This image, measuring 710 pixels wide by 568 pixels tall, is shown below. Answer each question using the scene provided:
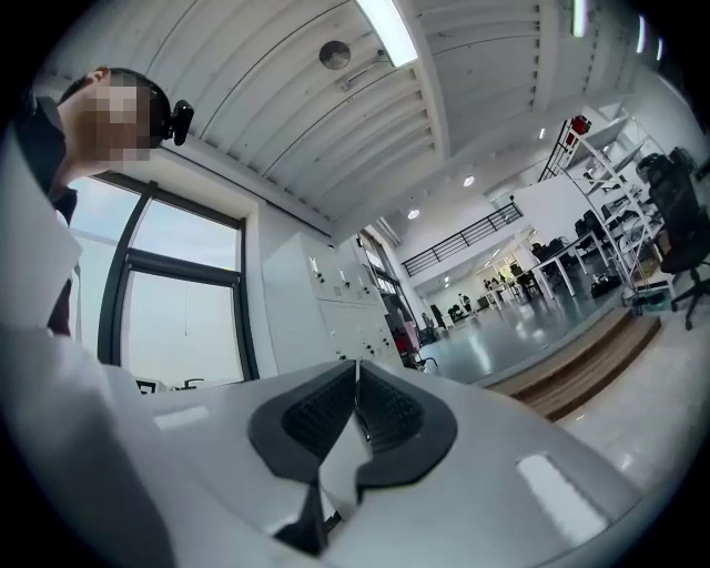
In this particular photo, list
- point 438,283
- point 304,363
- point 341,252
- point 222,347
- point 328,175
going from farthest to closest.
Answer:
point 438,283 → point 341,252 → point 328,175 → point 222,347 → point 304,363

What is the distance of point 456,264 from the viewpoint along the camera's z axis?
5859 millimetres

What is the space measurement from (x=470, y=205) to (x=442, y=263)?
2660 millimetres

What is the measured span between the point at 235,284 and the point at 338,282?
864 millimetres

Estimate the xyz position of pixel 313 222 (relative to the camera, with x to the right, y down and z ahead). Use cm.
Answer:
(-61.0, -73.0, 212.9)

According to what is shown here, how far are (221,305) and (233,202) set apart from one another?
3.137 feet

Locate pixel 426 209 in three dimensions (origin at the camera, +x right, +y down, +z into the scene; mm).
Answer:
(2848, -2871, 6494)

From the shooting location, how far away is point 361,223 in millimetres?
2312

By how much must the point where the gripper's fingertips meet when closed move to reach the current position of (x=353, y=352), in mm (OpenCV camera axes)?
(-24, 358, 758)

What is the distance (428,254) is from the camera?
21.224 feet

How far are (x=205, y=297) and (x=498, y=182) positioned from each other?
843.3cm

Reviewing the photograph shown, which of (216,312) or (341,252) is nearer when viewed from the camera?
(216,312)

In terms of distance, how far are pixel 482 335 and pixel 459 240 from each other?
4223 millimetres

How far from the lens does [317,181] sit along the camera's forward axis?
177.3cm

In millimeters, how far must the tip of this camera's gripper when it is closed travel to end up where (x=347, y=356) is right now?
786

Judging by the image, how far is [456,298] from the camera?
5.98 metres

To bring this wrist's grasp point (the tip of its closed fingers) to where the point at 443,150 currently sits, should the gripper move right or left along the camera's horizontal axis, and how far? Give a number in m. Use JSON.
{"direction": "right", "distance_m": 1.017}

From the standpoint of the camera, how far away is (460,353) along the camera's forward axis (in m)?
2.48

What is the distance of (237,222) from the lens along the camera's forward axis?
1.46m

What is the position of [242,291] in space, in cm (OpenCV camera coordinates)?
(-93.1, 11.4, 117.3)

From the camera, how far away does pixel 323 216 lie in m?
2.32

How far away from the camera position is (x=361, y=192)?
6.988 feet

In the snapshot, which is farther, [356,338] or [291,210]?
[291,210]

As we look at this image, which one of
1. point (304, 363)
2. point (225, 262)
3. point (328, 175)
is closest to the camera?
point (304, 363)

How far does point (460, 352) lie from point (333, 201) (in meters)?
3.21

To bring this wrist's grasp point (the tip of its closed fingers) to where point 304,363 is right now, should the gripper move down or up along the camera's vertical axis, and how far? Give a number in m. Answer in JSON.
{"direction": "down", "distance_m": 0.387}

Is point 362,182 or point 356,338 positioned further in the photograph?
point 362,182
